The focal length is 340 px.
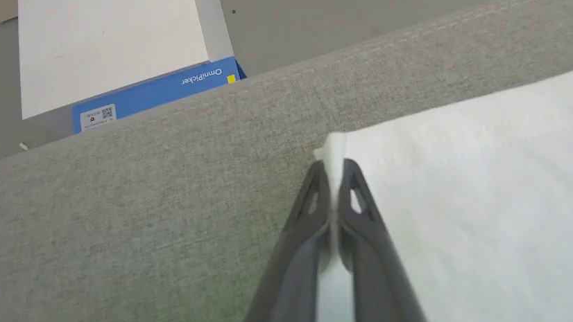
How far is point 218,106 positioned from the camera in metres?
0.15

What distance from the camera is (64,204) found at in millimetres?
142

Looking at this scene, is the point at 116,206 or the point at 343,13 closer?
the point at 116,206

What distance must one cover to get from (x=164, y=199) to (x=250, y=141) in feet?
0.12

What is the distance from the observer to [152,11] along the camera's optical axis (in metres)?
0.41

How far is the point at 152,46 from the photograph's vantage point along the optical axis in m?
0.40

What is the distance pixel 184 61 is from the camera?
0.39 metres

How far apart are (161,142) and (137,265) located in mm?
48

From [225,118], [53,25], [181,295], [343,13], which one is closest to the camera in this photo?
[181,295]

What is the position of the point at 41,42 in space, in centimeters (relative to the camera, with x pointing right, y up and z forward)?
(-29.8, 14.5, 43.0)

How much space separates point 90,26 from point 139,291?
1.346 feet

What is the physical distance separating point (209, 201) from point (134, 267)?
34 millimetres

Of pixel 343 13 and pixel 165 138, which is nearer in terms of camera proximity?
pixel 165 138

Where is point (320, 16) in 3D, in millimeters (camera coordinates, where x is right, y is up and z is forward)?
(54, 237, 544)

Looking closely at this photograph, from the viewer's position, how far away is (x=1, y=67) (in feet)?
2.04

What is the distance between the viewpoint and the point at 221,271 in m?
0.12

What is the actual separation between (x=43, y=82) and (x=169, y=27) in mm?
162

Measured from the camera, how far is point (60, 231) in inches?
5.38

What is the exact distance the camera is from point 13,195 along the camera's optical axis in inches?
5.91

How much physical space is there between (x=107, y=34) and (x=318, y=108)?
38.3cm

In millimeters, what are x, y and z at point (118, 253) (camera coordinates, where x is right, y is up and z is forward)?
(-60, -33, 128)

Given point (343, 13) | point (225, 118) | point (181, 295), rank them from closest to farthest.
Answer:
point (181, 295)
point (225, 118)
point (343, 13)

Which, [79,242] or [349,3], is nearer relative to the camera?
[79,242]
